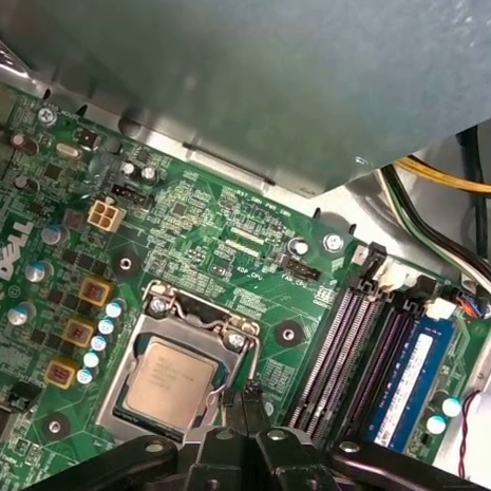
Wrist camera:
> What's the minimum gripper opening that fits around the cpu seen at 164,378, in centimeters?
approx. 3.1 cm
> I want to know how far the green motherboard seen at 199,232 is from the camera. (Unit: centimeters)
approx. 17.9 cm
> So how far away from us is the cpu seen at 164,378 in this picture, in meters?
approx. 0.172 m
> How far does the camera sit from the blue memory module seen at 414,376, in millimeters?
approx. 159 mm
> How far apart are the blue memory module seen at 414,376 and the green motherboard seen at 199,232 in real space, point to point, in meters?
approx. 0.102 m
